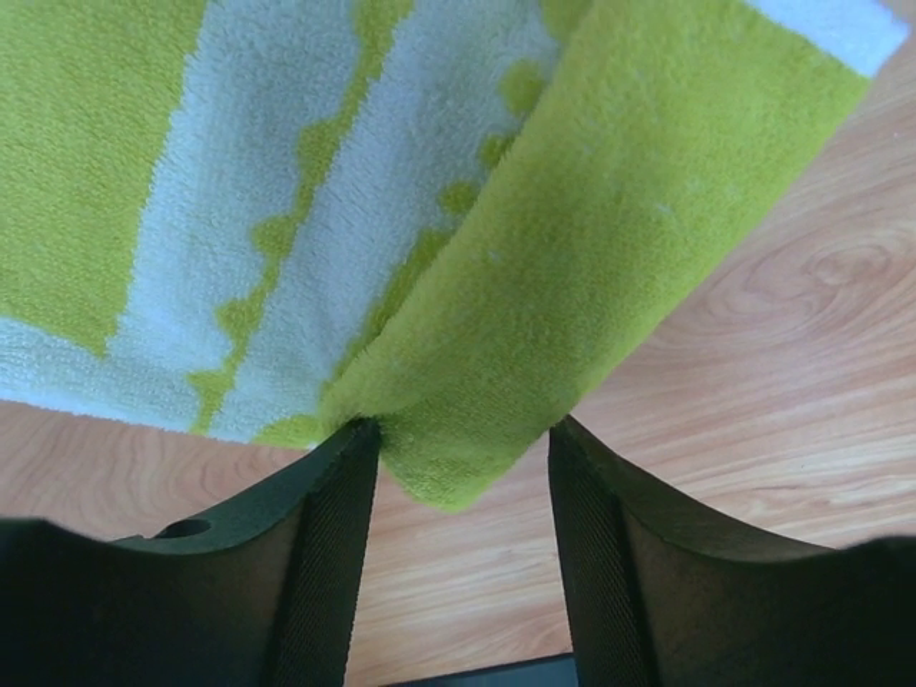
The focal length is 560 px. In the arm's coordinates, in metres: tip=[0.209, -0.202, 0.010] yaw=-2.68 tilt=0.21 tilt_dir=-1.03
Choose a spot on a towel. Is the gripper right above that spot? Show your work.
Towel: at (294, 218)
Spot straight below the gripper: (463, 424)
Error right in the picture ≈ -0.032 m
Error up in the picture ≈ 0.063 m
Picture right, in the arm's axes = (cos(yaw), sin(yaw)) = (cos(-2.68), sin(-2.68)) = (-0.895, -0.445)
Picture up, in the arm's axes = (-sin(yaw), cos(yaw)) = (0.445, -0.895)
Move = error right · picture right + error up · picture up = -0.032 · (-0.895, -0.445) + 0.063 · (0.445, -0.895) = (0.057, -0.042) m
Goal = tip + move = (0.209, -0.202) + (0.057, -0.042) = (0.266, -0.244) m
Length of the move = √(0.057² + (-0.042)²) = 0.071 m
Lined up (within 0.02 m)? 0.071 ≥ 0.02, so no
